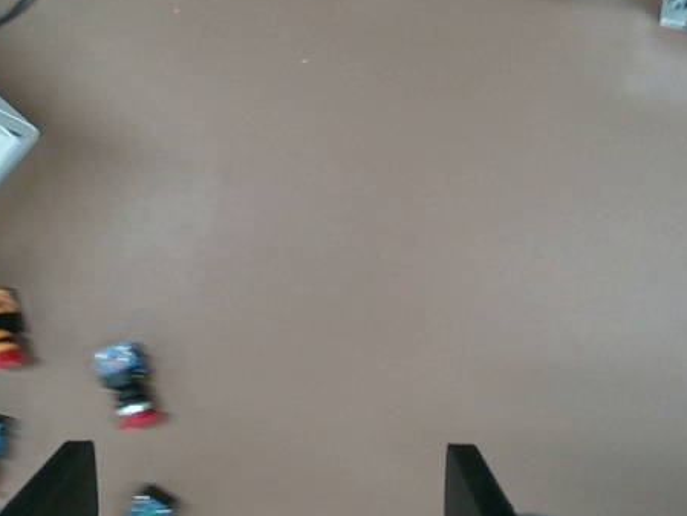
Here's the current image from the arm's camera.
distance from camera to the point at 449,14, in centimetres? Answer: 57.0 cm
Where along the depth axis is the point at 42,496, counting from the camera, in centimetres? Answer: 11.9 cm
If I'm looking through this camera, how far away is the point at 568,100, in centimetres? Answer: 56.6 cm
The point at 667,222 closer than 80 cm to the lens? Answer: yes
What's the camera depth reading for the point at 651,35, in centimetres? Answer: 56.7 cm
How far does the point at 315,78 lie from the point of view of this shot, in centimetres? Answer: 56.9 cm
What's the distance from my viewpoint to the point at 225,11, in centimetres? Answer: 57.3 cm
